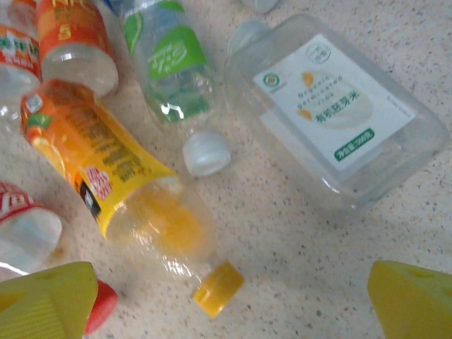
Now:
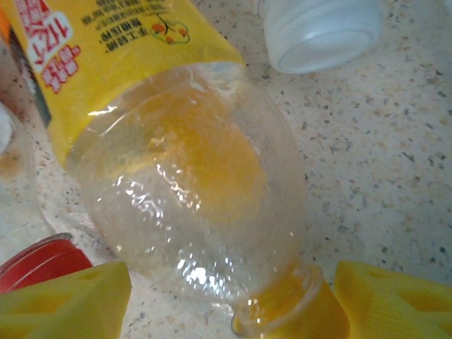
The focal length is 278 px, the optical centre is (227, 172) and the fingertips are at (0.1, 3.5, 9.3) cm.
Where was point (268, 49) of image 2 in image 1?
[187, 167]
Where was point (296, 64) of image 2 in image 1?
[199, 172]
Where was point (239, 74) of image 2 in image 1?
[173, 180]
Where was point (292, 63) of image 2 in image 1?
[198, 172]
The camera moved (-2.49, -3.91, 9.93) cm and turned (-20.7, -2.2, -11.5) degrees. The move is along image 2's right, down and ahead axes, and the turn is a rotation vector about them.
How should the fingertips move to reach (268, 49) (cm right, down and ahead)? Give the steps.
Match in image 1: (187, 167)
Lens distortion: small
Without the rotation = (187, 167) rotated by (20.7, 2.2, 11.5) degrees = (208, 54)
Disparity in x = 208 - 268 = -60 px
Pixels from centre = 208 - 227 = -19 px
Depth = (focal length · move right - pixels from centre · move ahead) / disparity = (278 · (-2.49) - (-19) · 9.93) / (-60) = (-692.22 - (-188.67)) / (-60) = -503.55 / (-60) = 8.4 cm
Right of the camera = (x - centre x) · depth / focal length = (268 - 227) · 8.4 / 278 = 1.2 cm
Down from the camera = (y - centre y) · depth / focal length = (49 - 172) · 8.4 / 278 = -3.7 cm
From the fingertips = (right, down, depth) - fingertips = (1.2, -3.7, 8.4) - (0.1, 3.5, 9.3) = (1.1, -7.2, -0.9) cm
Between the fingers? no
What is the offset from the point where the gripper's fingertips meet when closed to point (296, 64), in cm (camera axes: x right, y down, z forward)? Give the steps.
Match in image 1: (199, 172)
Lens distortion: small
Without the rotation = (199, 172) rotated by (20.7, 2.2, 11.5) degrees = (219, 63)
Disparity in x = 219 - 296 = -77 px
Pixels from centre = 219 - 227 = -8 px
Depth = (focal length · move right - pixels from centre · move ahead) / disparity = (278 · (-2.49) - (-8) · 9.93) / (-77) = (-692.22 - (-79.44)) / (-77) = -612.78 / (-77) = 8.0 cm
Right of the camera = (x - centre x) · depth / focal length = (296 - 227) · 8.0 / 278 = 2.0 cm
Down from the camera = (y - centre y) · depth / focal length = (64 - 172) · 8.0 / 278 = -3.1 cm
From the fingertips = (right, down, depth) - fingertips = (2.0, -3.1, 8.0) - (0.1, 3.5, 9.3) = (1.9, -6.6, -1.3) cm
Between the fingers? no
